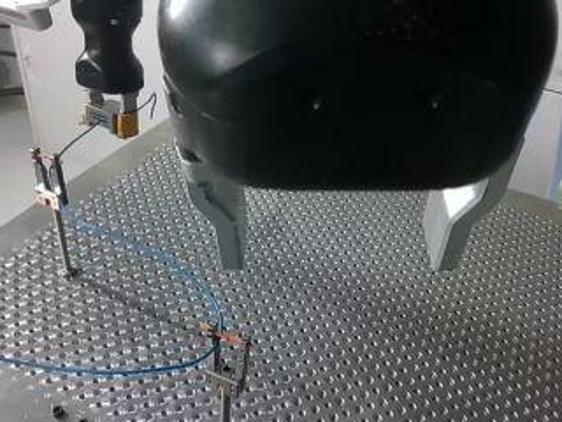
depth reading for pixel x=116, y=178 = 82.9 cm
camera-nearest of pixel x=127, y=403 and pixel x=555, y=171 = pixel x=127, y=403
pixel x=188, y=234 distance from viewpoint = 73.9 cm
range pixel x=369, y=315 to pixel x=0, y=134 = 205.5 cm
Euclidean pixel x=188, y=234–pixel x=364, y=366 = 30.2 cm
